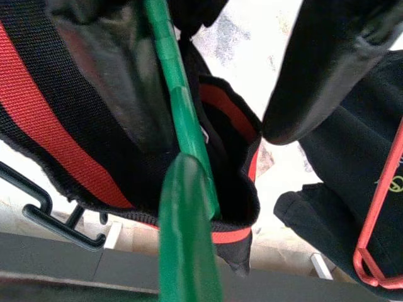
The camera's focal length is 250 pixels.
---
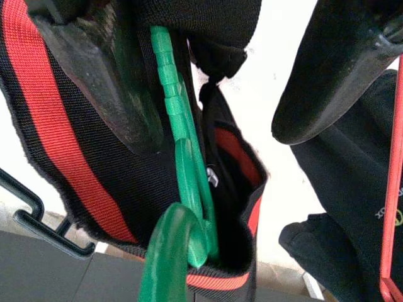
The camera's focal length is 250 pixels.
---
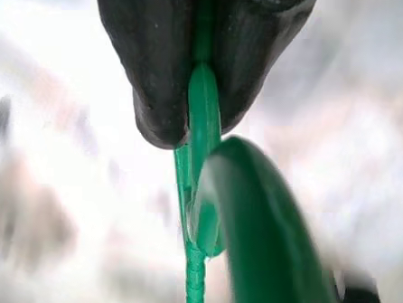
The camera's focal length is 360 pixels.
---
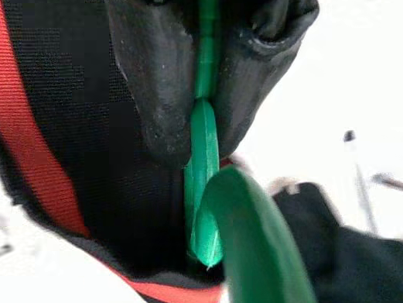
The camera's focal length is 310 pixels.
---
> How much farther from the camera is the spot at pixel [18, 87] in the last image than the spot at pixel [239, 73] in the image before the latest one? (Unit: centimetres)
2.3 centimeters
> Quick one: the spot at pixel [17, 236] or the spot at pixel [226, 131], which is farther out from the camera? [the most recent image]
the spot at pixel [17, 236]
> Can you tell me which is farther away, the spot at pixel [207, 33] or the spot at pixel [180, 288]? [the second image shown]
the spot at pixel [207, 33]
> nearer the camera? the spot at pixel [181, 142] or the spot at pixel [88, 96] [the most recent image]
the spot at pixel [181, 142]
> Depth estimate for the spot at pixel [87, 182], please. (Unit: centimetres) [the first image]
around 9.6 centimeters
